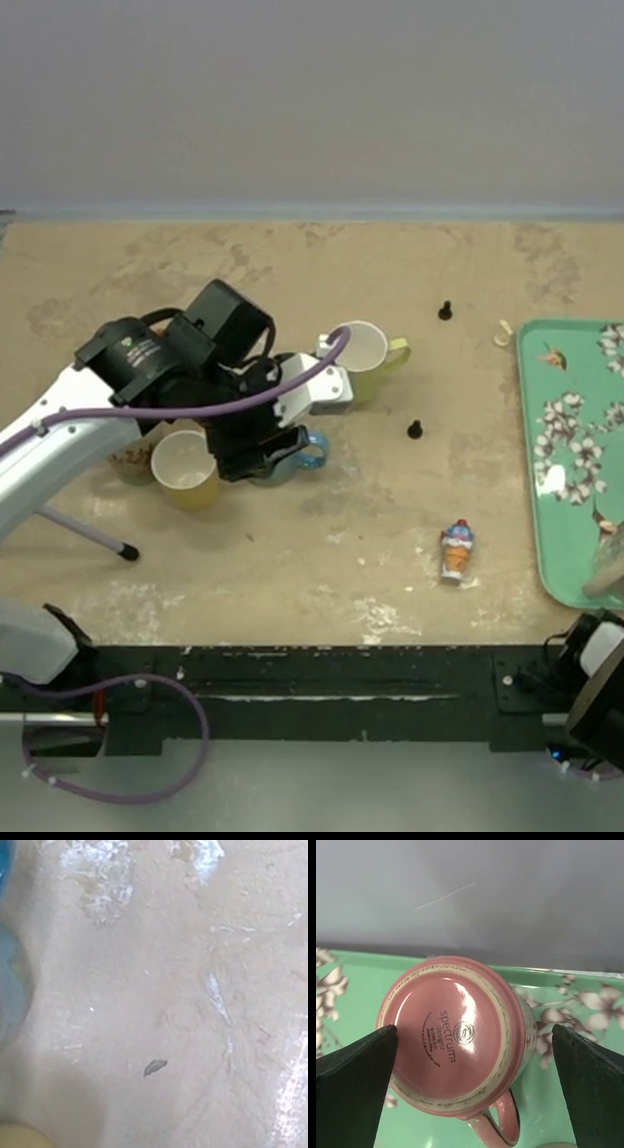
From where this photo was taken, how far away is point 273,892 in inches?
12.9 inches.
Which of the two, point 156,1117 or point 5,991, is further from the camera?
Point 156,1117.
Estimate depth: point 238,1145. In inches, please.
13.8 inches.
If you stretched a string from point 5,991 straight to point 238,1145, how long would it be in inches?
6.4 inches.
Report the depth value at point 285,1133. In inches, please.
13.8 inches.
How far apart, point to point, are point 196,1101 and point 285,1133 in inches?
2.1 inches.
